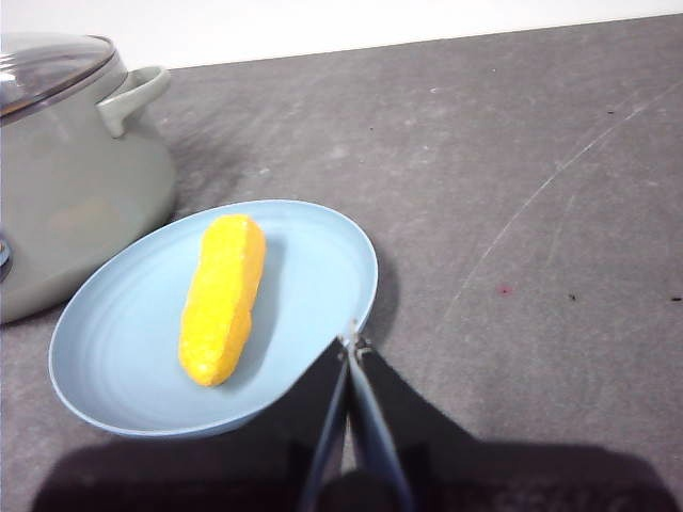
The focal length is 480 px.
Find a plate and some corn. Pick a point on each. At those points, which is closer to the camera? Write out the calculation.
Plate: at (118, 341), depth ≈ 30.4 cm
Corn: at (221, 297), depth ≈ 27.3 cm
Compare the depths: 27.3 < 30.4
Answer: corn
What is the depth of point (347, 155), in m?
0.47
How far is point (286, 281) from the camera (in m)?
0.33
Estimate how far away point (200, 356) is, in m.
0.25
